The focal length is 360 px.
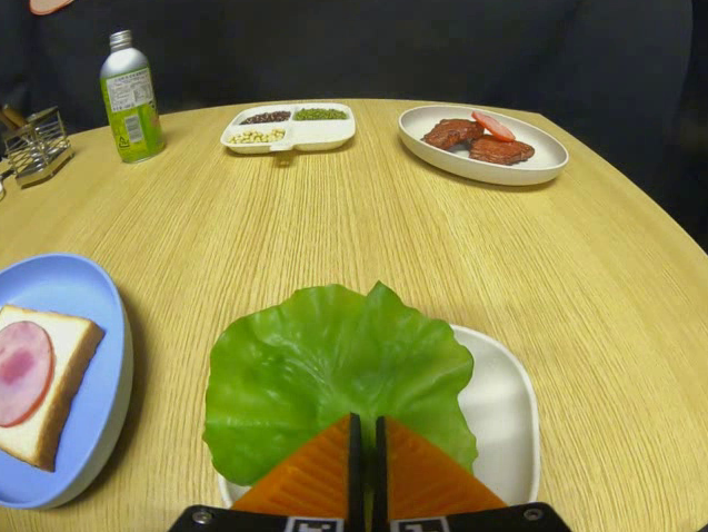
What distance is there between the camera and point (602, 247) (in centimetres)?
25.8

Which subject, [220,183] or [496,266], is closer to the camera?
[496,266]

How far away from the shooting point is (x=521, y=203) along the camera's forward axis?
30.5 centimetres

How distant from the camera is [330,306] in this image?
165 millimetres

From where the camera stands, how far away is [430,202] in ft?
0.977

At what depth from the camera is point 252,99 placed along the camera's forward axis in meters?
0.603

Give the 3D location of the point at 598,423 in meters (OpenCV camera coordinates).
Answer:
(0.129, 0.095, 0.144)

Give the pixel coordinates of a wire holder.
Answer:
(36, 143)

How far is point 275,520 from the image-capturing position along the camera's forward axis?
64 millimetres

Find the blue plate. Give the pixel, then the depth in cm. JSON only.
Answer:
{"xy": [95, 305], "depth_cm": 18.8}

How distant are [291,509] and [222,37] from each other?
2.377 ft

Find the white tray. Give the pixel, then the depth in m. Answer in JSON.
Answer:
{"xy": [505, 416], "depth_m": 0.143}

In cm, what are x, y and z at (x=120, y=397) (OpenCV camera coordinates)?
(-10.7, 6.7, 13.1)

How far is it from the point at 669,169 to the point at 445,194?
62.5 cm

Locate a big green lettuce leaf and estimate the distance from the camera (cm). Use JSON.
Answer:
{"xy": [332, 372], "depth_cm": 14.8}

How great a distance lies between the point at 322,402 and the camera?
14.1 centimetres

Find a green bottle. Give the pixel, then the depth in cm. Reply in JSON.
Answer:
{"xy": [131, 99], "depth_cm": 31.9}

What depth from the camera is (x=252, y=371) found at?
14.6 cm

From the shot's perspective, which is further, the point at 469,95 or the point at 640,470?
the point at 469,95

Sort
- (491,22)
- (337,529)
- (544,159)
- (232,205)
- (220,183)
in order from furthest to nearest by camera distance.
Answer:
(491,22), (544,159), (220,183), (232,205), (337,529)

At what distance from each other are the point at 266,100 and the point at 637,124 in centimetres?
74.4

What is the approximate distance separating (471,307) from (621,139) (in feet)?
2.216
